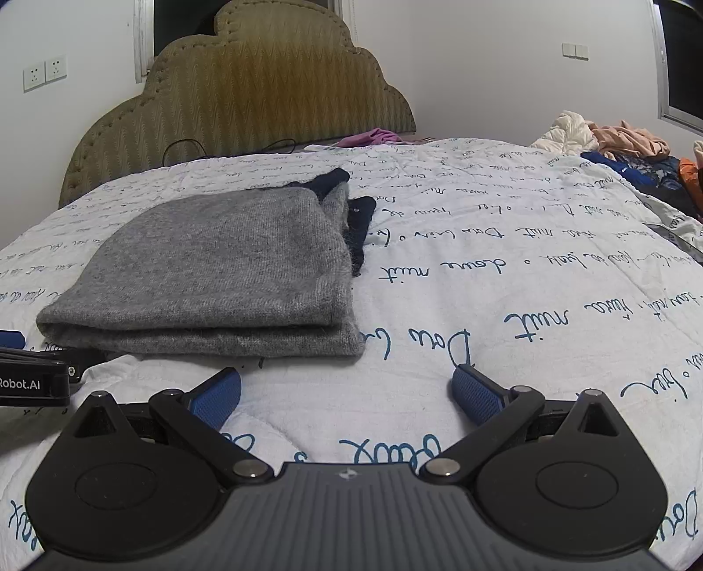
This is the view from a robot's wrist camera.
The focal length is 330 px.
I want the depth gap: how far behind point (x=161, y=361) is point (x=486, y=70)? I need it in meters. Round it. Just the number.
Answer:
1.5
Which is nearer in depth, point (x=544, y=164) or point (x=617, y=210)?
Answer:
point (x=617, y=210)
Give an estimate of the distance between point (x=617, y=210) and point (x=496, y=62). I need it in meters. Round it. Just the number.
Answer:
1.9
how far apart point (x=486, y=70) and point (x=462, y=82)
I need it in meters. Round it. Just the number.
Answer:
0.2
Is distance camera to point (x=496, y=62) smaller than 0.6 metres? True or false?
Answer:
False
